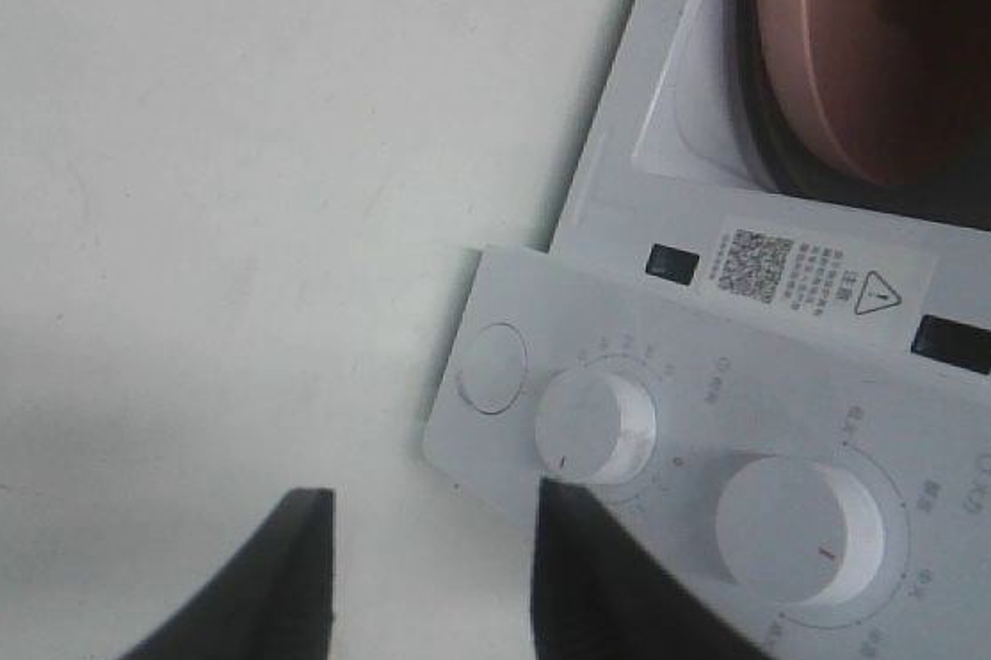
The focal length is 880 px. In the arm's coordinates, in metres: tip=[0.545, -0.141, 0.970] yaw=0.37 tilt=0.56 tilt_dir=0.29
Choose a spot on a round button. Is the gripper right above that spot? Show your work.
Round button: pixel (595, 413)
Spot straight below the gripper: (66, 193)
Error right in the picture ≈ 0.128 m
Error up in the picture ≈ -0.063 m
Picture right, in the arm's axes = (cos(yaw), sin(yaw)) = (cos(0.37), sin(0.37)) = (0.932, 0.362)
Picture up, in the arm's axes = (-sin(yaw), cos(yaw)) = (-0.362, 0.932)
Move = error right * picture right + error up * picture up = 0.128 * (0.932, 0.362) + (-0.063) * (-0.362, 0.932) = (0.142, -0.012) m
New position = tip + move = (0.545, -0.141) + (0.142, -0.012) = (0.687, -0.153) m
Length of the move = sqrt(0.142^2 + (-0.012)^2) = 0.143 m
Lined up (within 0.02 m)? 0.143 >= 0.02, so no
